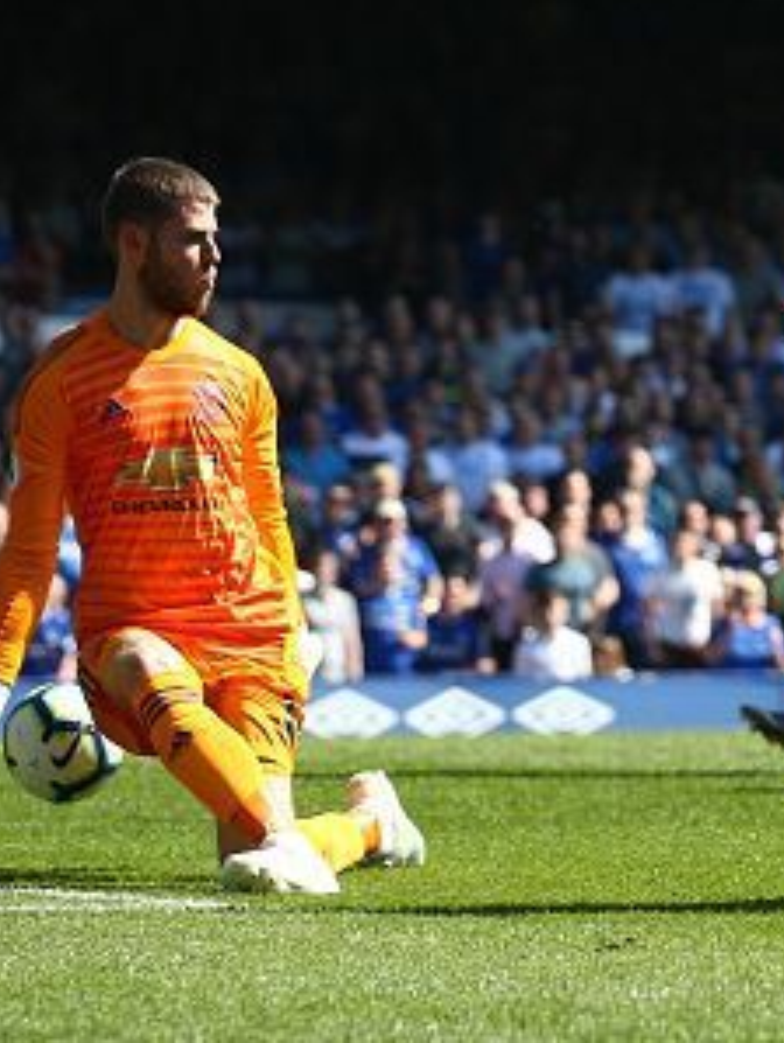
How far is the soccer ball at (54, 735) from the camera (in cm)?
937.5
